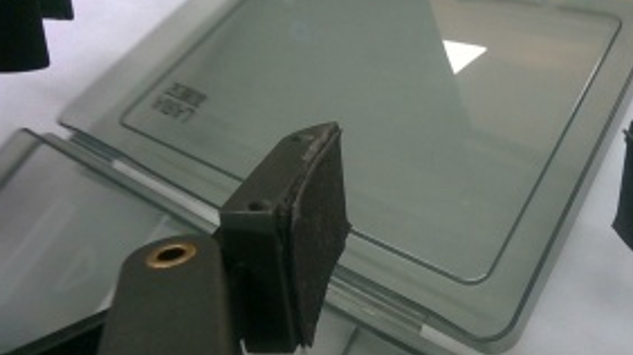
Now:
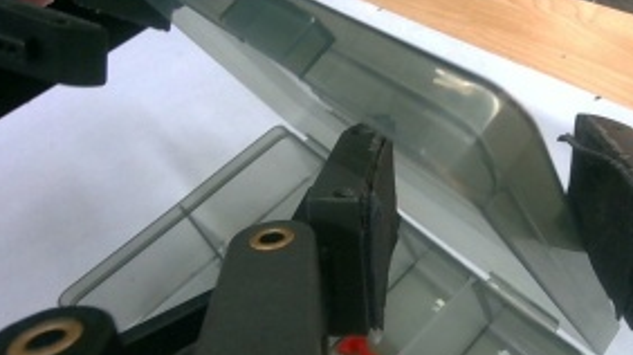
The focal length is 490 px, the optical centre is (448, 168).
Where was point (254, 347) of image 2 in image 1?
on the gripper
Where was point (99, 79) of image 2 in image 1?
moved
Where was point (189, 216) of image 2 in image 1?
out of view
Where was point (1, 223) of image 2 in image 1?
out of view
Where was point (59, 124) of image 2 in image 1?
out of view
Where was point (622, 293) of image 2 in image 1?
on the gripper
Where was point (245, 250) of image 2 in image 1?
on the gripper
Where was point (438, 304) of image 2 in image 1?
hidden
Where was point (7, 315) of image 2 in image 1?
out of view
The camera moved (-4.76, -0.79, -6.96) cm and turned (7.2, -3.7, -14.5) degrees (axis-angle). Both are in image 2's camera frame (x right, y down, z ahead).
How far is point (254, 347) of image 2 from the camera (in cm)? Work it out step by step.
In image 1: it moves with the camera, so can't triangulate
Estimated depth ≈ 5.1 cm
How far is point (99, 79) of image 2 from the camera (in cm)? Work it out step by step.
In image 1: it moved, so can't triangulate
Estimated depth ≈ 18.2 cm
